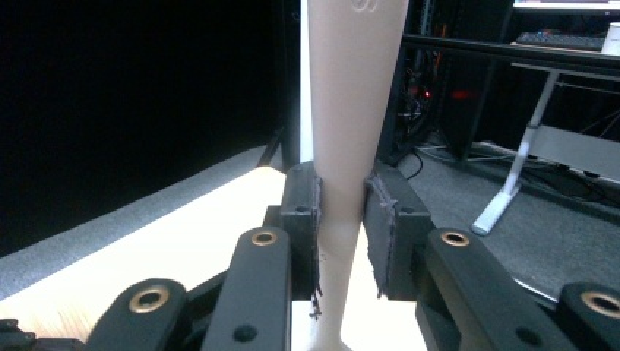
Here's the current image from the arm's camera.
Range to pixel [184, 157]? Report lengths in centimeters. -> 152.5
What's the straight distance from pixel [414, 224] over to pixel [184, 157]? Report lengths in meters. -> 1.580
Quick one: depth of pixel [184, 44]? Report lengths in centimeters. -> 132.1
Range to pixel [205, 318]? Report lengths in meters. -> 0.066
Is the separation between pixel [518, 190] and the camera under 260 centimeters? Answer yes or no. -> yes
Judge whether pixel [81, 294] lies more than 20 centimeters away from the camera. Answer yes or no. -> yes
